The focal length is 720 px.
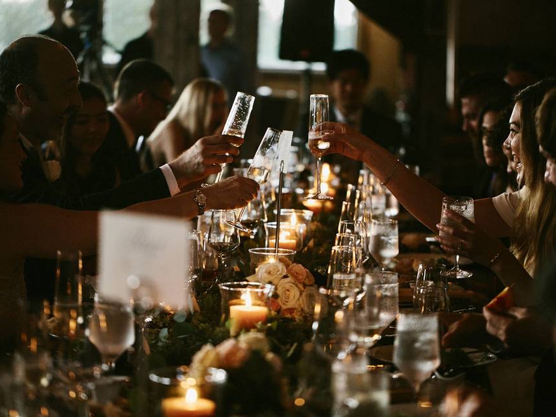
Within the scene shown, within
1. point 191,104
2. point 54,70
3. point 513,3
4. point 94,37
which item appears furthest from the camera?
point 513,3

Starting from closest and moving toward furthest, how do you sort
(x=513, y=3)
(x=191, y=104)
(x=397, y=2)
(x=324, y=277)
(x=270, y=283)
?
(x=270, y=283)
(x=324, y=277)
(x=191, y=104)
(x=397, y=2)
(x=513, y=3)

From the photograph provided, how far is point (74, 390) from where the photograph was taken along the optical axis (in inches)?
49.3

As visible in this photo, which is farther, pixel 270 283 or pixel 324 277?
pixel 324 277

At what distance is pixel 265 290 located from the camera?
5.18 ft

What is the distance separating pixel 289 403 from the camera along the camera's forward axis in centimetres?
122

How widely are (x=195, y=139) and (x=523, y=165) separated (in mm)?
2862

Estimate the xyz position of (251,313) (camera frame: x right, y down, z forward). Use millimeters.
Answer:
(-58, 226, 1553)

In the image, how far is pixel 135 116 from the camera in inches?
185

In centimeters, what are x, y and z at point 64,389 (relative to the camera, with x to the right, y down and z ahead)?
(-37, 31, 125)

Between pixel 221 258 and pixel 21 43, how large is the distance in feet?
3.54

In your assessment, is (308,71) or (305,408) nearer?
(305,408)

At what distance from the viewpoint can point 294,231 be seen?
245 centimetres

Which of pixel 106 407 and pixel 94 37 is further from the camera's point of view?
pixel 94 37

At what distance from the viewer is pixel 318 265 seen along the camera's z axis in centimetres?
239

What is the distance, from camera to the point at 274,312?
66.2 inches

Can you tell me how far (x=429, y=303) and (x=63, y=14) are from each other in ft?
16.1

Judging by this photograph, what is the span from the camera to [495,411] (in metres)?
1.31

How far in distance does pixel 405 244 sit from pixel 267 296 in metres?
1.89

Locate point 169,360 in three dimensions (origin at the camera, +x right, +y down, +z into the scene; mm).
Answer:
(-231, 325, 1540)

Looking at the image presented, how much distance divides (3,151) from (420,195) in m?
1.50

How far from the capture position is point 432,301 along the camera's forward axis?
75.8 inches

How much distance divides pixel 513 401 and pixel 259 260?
792 mm
